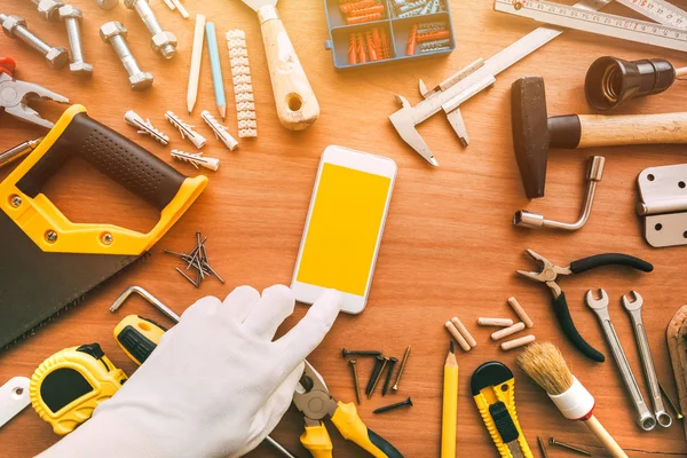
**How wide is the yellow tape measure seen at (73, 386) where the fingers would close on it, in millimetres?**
about 71 millimetres

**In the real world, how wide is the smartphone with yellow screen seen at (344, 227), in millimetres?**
about 65 millimetres

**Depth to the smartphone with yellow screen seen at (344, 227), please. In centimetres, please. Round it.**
about 63 centimetres

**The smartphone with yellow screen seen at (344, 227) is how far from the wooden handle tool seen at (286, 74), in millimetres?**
about 138 millimetres

